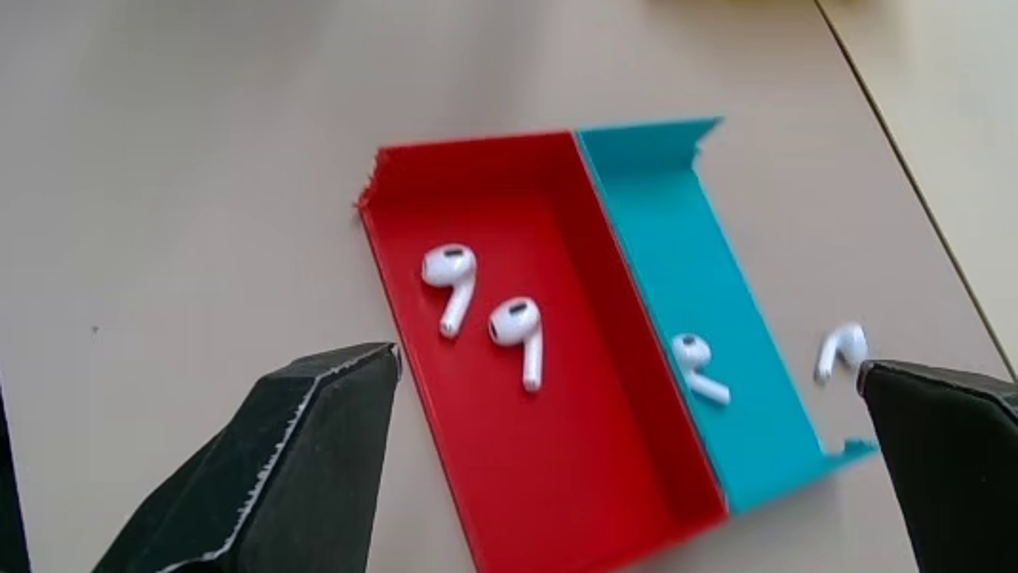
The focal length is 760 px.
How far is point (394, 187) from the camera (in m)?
0.255
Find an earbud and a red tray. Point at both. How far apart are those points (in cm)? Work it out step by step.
Earbud: pixel (450, 267), depth ≈ 25.2 cm
Red tray: pixel (581, 476), depth ≈ 25.1 cm
Gap across the image ≈ 8.2 cm
Depth gap = 25.2 − 25.1 = 0.1 cm
Total distance = √(gap across the image² + depth gap²) = √(8.2² + 0.1²) = 8.2 cm
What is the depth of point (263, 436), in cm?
6.8
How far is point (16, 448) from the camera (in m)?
0.195
